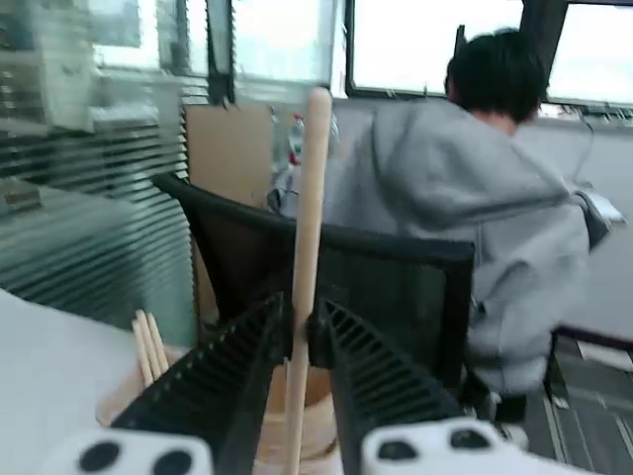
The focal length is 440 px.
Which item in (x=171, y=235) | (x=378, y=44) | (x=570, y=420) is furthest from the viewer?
(x=378, y=44)

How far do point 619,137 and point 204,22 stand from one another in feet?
4.74

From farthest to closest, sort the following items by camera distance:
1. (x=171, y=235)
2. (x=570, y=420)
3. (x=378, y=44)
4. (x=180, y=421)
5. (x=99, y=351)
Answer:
(x=378, y=44)
(x=570, y=420)
(x=171, y=235)
(x=99, y=351)
(x=180, y=421)

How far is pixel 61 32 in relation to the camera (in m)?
0.78

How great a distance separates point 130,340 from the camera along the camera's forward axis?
575 millimetres

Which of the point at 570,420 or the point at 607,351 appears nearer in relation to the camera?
the point at 570,420

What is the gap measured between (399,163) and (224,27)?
693mm

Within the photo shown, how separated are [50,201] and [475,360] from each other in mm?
790

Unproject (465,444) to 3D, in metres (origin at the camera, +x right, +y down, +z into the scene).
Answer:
(0.023, 0.034, 0.074)

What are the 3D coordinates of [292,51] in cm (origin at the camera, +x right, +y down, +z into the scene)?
(-11.5, -62.5, 150.3)

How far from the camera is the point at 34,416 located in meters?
0.45

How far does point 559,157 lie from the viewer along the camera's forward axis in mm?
1663

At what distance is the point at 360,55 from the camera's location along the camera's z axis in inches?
71.04

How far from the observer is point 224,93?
1.18 metres

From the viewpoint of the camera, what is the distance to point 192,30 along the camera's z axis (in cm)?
106.2

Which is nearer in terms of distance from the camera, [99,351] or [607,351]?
[99,351]

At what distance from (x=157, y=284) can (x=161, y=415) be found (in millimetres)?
1008

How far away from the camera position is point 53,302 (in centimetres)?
81.2

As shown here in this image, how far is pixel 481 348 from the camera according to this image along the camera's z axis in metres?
0.76

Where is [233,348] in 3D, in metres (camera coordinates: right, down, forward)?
(-0.022, 0.026, 0.105)

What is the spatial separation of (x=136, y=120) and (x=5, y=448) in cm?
69.2

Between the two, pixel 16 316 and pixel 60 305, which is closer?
pixel 16 316

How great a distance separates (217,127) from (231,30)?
0.30 m
